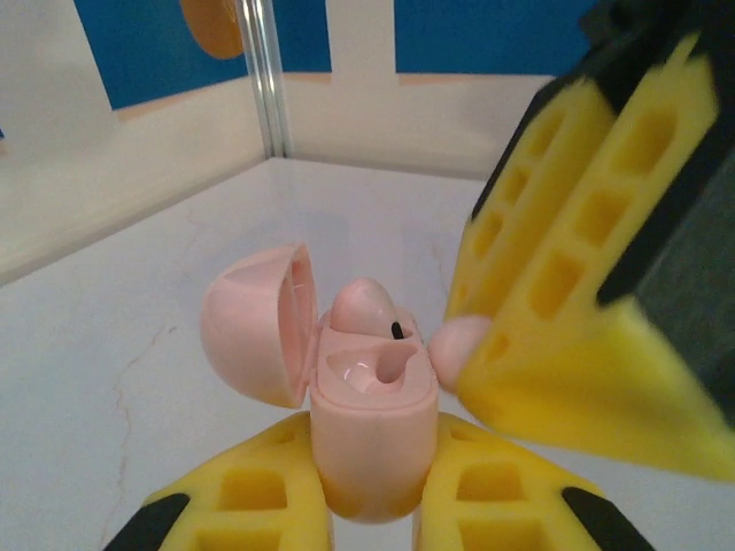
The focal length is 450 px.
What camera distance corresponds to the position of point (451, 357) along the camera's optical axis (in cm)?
8.4

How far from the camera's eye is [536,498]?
0.197ft

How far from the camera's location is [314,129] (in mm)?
772

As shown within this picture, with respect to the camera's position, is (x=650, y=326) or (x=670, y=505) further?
(x=670, y=505)

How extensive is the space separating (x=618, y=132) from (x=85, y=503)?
0.987ft

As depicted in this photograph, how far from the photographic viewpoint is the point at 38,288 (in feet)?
1.468

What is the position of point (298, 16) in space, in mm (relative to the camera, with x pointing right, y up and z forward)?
(-108, 395, 689)

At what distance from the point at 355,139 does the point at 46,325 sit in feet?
1.674

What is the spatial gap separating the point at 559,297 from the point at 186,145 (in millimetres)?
686

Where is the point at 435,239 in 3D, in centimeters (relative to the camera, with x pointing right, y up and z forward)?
(7.2, 3.6, 48.1)

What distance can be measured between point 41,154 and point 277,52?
39.2 centimetres

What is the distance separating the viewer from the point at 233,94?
0.716 metres

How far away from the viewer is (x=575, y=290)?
0.062m

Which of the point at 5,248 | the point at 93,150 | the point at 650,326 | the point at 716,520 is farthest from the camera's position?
the point at 93,150

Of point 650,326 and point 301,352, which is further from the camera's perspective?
point 301,352

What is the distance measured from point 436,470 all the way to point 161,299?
40.4cm

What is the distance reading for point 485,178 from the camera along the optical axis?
26.19 inches

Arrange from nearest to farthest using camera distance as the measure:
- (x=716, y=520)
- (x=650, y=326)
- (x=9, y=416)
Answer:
(x=650, y=326)
(x=716, y=520)
(x=9, y=416)

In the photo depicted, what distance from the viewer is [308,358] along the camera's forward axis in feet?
0.266

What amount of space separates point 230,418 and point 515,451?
0.832 ft

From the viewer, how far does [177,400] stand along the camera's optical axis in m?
0.306

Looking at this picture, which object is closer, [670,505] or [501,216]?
[501,216]

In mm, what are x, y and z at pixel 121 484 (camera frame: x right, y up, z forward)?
(-140, -120, 253)
